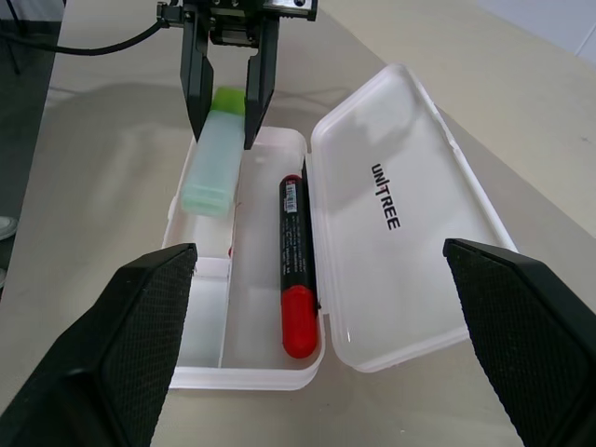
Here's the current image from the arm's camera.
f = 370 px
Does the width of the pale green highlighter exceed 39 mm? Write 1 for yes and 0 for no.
0
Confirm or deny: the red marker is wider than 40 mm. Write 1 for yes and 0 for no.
0
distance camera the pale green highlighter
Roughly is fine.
191 mm
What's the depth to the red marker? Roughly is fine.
210 mm
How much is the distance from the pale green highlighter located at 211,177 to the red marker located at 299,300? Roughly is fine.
84 mm
